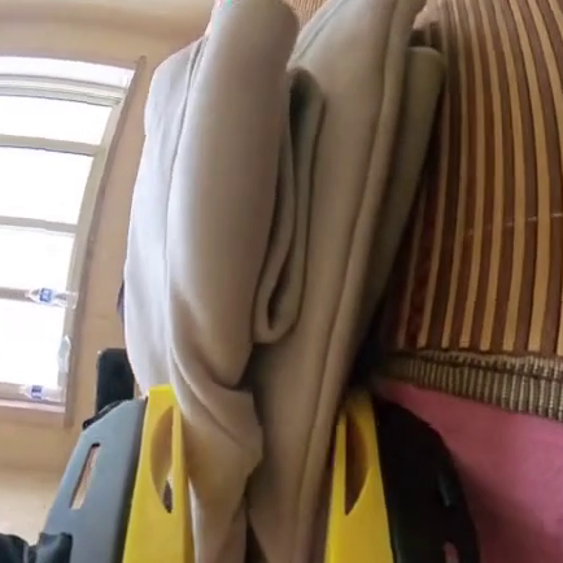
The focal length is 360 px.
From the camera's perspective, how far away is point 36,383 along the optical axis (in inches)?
68.55

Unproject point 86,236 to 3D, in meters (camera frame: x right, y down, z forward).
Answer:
(-1.076, -0.305, 1.897)

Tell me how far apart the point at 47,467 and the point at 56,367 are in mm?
608

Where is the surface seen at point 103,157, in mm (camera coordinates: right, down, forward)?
(-1016, -791, 2004)

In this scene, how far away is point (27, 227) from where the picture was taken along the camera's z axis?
1899 mm

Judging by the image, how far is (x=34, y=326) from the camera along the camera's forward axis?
1.831 metres

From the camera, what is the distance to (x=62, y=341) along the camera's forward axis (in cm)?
182.7

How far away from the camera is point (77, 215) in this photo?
6.628 ft

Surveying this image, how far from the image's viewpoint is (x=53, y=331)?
1.864 metres

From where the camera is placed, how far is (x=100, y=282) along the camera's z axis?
6.165 ft

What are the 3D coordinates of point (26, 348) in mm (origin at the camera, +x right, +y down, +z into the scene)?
(-1500, 304, 1797)

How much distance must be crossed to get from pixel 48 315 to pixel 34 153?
1059mm

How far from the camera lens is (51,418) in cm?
168.5

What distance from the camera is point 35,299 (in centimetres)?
181.3
